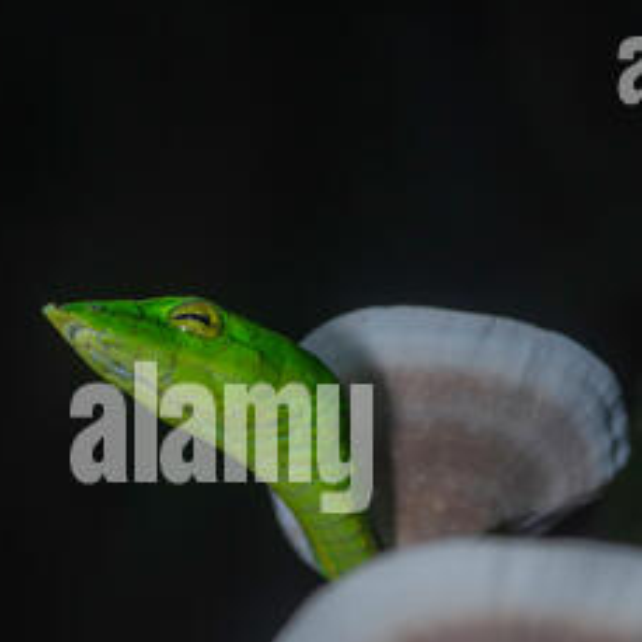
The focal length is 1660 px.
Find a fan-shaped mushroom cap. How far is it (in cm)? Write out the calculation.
Position in the image: (475, 421)
Edges: (301, 343), (626, 455)
Apparent size = sqrt((626 - 301)^2 + (455 - 343)^2) = 344 px
Physical size: about 4.4 cm
Depth = focal length * physical size / apparent size = 1660 * 4.4 / 344 = 21.2 cm
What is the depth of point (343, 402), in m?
0.214
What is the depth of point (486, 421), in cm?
21.1
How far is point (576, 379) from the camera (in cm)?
21.0
